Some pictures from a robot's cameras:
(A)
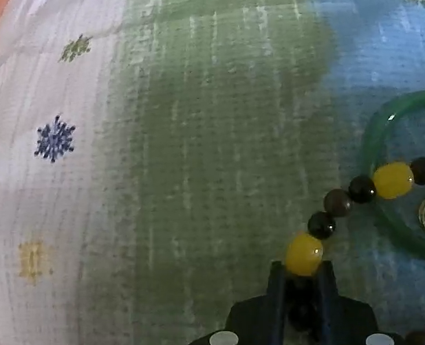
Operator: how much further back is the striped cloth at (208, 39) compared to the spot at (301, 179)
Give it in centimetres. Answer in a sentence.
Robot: Behind the spot at (301, 179), at a greater camera distance, sits the striped cloth at (208, 39), by 3.7 centimeters.
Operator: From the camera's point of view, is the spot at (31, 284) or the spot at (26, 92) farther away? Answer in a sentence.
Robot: Between the spot at (31, 284) and the spot at (26, 92), the one that lies farther from the camera is the spot at (26, 92).
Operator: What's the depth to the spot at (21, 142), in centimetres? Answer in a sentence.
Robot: The camera is separated from the spot at (21, 142) by 16.3 centimeters.
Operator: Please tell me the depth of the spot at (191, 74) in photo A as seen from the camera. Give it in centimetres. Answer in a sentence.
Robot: The distance between the camera and the spot at (191, 74) in photo A comes out to 15.8 centimeters.
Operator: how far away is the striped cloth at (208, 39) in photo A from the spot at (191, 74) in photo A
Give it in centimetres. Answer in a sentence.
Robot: The spot at (191, 74) in photo A and the striped cloth at (208, 39) in photo A sit about 2.2 centimeters from each other.
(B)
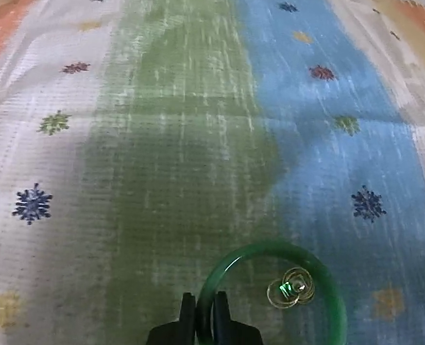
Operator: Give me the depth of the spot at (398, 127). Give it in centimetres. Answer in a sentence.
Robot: From the lens, the spot at (398, 127) is about 19.3 centimeters away.
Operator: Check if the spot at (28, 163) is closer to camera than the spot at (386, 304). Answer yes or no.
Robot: no
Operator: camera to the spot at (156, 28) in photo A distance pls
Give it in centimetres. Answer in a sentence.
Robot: Measured from the camera, the spot at (156, 28) in photo A is 17.5 centimeters away.
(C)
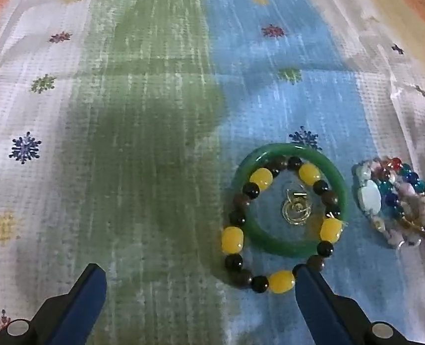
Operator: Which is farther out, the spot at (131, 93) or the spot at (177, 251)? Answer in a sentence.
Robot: Out of the spot at (131, 93) and the spot at (177, 251), the one further from the camera is the spot at (131, 93).
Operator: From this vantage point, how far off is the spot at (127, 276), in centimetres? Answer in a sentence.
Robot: The spot at (127, 276) lies at roughly 14.6 centimeters from the camera.
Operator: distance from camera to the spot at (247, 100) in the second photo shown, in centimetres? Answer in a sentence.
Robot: The spot at (247, 100) in the second photo shown is at a depth of 19.1 centimeters.
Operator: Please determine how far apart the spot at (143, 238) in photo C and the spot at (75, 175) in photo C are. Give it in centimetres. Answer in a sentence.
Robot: The actual distance between the spot at (143, 238) in photo C and the spot at (75, 175) in photo C is close to 5.8 centimeters.
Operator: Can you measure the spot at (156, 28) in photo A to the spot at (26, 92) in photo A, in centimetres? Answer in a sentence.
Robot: Going straight from the spot at (156, 28) in photo A to the spot at (26, 92) in photo A covers 8.0 centimeters.
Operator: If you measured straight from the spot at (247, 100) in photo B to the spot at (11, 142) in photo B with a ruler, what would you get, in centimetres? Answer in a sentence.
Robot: Measured in 3D, the distance from the spot at (247, 100) in photo B to the spot at (11, 142) in photo B is 15.3 centimeters.
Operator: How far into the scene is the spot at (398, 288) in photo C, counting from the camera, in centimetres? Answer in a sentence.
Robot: Measured from the camera, the spot at (398, 288) in photo C is 15.9 centimeters away.
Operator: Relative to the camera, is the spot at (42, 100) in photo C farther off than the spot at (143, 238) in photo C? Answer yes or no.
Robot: yes
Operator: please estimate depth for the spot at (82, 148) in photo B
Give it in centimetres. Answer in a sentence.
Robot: Looking through the camera, the spot at (82, 148) in photo B is about 15.8 centimeters away.
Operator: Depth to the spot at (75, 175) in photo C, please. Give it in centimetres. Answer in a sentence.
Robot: The depth at the spot at (75, 175) in photo C is 16.9 centimeters.
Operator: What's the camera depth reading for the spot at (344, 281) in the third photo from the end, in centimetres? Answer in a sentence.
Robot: Looking through the camera, the spot at (344, 281) in the third photo from the end is about 11.0 centimeters away.
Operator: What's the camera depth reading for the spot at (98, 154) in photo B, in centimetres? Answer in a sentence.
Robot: Along the camera's viewing axis, the spot at (98, 154) in photo B is 15.7 centimeters out.
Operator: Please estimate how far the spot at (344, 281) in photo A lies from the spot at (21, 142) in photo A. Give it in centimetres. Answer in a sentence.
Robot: Taking depth into account, the spot at (344, 281) in photo A and the spot at (21, 142) in photo A are 16.1 centimeters apart.
